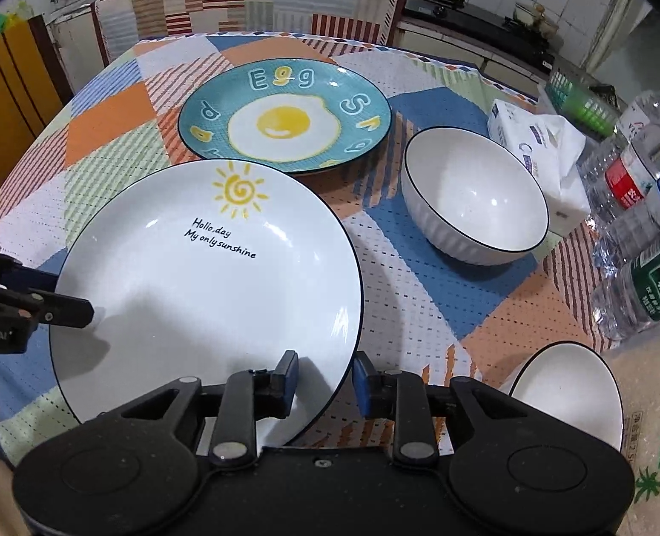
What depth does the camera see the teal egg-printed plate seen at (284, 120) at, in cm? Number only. 29.0
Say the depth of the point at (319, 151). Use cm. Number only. 27.1
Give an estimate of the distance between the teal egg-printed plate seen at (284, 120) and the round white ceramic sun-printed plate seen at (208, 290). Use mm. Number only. 197
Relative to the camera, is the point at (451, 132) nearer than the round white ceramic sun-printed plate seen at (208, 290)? No
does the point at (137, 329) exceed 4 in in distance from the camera Yes
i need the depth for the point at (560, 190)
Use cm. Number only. 23.0
